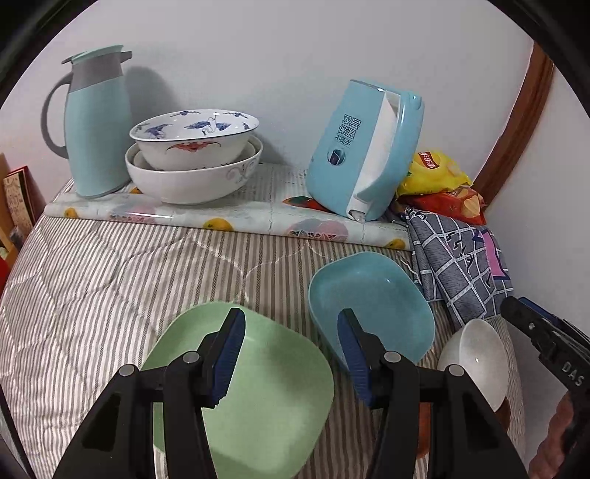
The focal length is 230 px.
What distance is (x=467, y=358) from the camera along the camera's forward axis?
0.200 meters

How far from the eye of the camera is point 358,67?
27.1cm

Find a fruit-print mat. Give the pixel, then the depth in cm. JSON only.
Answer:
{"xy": [229, 217], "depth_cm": 25.8}

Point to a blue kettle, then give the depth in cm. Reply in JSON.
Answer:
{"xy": [365, 155], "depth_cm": 25.2}

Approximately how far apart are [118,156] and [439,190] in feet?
1.796

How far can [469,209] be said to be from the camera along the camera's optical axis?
301 mm

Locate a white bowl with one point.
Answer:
(476,361)

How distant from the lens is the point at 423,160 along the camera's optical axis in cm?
35.5

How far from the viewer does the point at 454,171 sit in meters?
0.325

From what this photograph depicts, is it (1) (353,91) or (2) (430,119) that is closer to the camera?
(1) (353,91)

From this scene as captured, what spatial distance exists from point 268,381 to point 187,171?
0.698 feet

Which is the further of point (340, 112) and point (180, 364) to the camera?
point (340, 112)

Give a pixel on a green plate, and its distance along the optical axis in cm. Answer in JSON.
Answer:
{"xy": [266, 391], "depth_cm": 16.3}

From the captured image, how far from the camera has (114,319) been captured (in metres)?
0.172

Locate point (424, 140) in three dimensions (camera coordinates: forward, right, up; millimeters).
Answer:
(379, 285, 247)

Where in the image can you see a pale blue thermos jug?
(96, 125)

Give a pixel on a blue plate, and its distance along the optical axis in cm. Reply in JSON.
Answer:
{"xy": [372, 299], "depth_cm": 24.9}

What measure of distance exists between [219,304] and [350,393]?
14.8cm

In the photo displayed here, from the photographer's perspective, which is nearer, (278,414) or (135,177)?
(278,414)

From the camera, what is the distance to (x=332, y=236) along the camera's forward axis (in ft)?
0.935

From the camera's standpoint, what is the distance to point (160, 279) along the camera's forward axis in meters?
0.214

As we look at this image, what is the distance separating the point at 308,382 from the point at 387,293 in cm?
15.1

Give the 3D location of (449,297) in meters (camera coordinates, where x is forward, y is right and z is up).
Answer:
(0.238, 0.205, -0.054)
